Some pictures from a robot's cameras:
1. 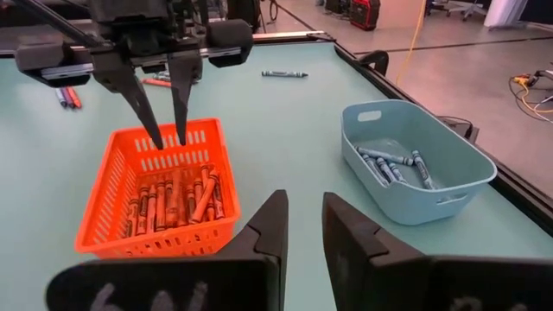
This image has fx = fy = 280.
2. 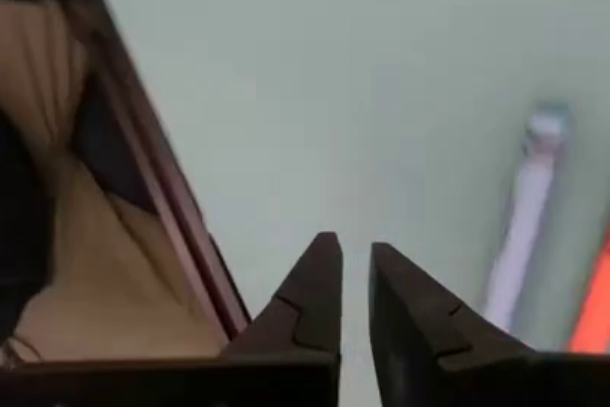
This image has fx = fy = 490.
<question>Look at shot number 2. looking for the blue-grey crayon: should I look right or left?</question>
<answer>Right.</answer>
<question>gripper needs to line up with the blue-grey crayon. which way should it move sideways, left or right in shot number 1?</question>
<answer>Right.</answer>
